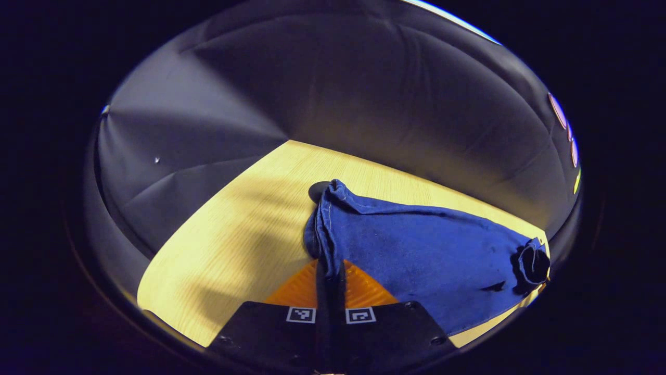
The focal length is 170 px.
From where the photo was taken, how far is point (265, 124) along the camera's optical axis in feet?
0.90

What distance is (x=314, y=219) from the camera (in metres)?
0.18

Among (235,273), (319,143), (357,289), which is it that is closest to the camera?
(357,289)

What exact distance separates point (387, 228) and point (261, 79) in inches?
12.20

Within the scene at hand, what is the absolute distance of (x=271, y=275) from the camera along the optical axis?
0.425 ft

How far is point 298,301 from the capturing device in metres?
0.07

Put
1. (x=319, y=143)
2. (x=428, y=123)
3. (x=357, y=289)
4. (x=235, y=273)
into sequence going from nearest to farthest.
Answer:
(x=357, y=289)
(x=235, y=273)
(x=428, y=123)
(x=319, y=143)

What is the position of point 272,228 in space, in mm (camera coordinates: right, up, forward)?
(-65, -47, 167)

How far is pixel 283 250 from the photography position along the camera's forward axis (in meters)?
0.15

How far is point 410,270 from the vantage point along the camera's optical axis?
0.14 meters

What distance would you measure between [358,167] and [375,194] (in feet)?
0.22

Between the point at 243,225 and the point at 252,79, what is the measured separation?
10.22 inches

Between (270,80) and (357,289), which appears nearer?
(357,289)

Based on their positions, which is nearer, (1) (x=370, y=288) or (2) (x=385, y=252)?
(1) (x=370, y=288)

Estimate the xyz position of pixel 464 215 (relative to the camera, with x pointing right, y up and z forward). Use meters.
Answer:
(0.203, -0.045, 0.195)

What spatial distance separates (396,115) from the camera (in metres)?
0.20

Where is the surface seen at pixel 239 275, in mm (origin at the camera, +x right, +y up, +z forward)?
(-90, -93, 122)

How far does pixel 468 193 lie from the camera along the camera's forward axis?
0.26 m

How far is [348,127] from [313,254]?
21.1 cm

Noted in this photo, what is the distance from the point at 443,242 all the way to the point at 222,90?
447 mm

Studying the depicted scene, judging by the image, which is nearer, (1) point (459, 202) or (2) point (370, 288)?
(2) point (370, 288)

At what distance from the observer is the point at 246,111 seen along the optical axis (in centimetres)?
24.8

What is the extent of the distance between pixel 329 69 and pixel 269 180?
0.634 ft
